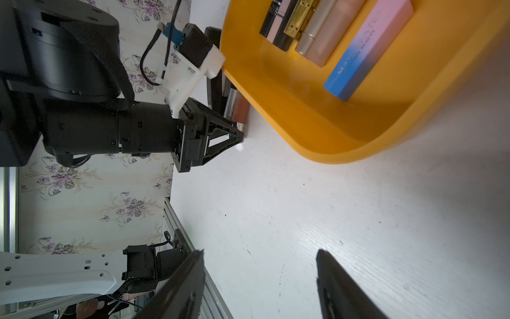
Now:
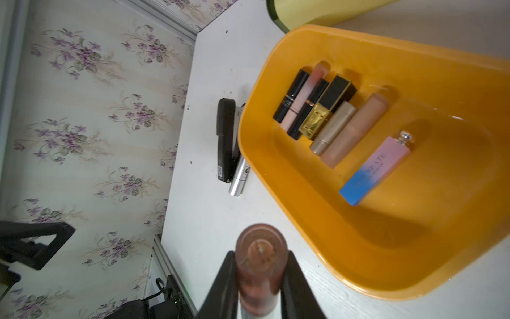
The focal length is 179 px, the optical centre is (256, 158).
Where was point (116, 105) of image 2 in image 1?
hidden
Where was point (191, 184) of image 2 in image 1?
hidden
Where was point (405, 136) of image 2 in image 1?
out of view
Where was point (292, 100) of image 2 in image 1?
[279, 3]
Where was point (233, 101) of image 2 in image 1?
[219, 30]
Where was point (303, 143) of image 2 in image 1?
[292, 54]
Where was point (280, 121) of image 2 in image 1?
[266, 34]
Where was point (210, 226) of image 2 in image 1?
[209, 175]
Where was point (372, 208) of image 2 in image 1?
[364, 99]
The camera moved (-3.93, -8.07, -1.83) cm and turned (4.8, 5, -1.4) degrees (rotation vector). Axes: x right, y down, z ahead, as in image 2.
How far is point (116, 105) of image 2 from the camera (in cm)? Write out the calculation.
Same point in image 1: hidden, so can't triangulate
Depth by eye ≈ 56.7 cm
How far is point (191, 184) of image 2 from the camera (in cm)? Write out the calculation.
Same point in image 1: hidden, so can't triangulate
Depth by eye ≈ 51.4 cm
